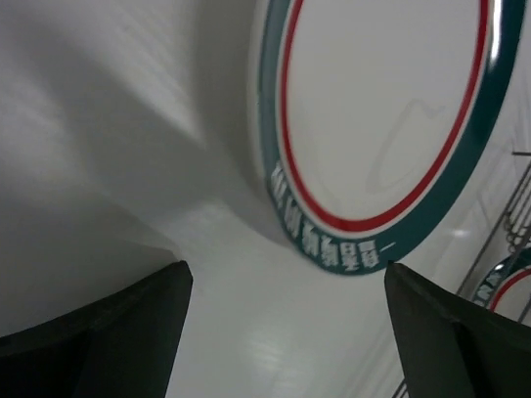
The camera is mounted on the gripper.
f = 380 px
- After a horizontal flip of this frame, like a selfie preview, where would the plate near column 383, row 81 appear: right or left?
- Left.
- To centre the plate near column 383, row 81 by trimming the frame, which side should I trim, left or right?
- Left.
